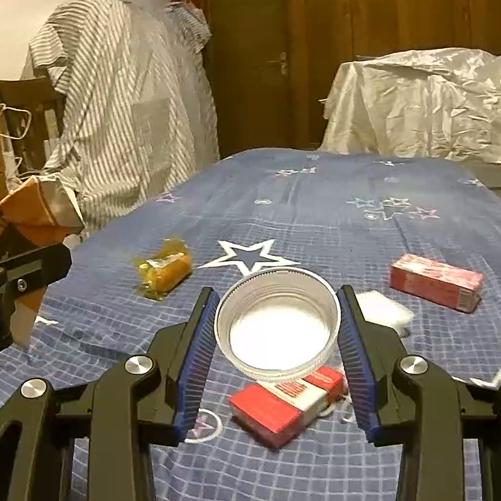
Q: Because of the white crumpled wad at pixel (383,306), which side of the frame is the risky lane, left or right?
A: Right.
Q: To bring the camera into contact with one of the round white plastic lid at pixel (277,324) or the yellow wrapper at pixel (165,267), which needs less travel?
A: The round white plastic lid.
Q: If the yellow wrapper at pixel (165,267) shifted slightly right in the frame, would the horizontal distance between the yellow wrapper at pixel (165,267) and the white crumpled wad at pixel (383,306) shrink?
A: Yes.
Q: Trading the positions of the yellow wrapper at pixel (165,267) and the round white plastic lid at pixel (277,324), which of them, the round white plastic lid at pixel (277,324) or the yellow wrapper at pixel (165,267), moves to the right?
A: The yellow wrapper.
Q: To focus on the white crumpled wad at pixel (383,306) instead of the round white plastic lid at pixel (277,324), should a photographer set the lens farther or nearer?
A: Farther.
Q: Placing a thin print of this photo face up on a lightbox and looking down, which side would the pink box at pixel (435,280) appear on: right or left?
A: Right.
